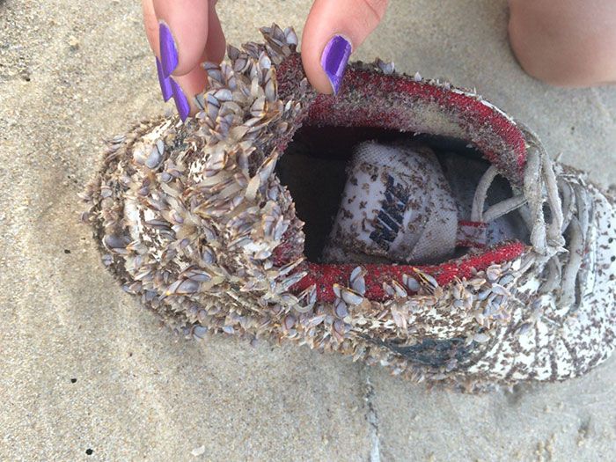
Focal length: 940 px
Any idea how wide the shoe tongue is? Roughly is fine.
5cm
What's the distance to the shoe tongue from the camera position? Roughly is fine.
37cm
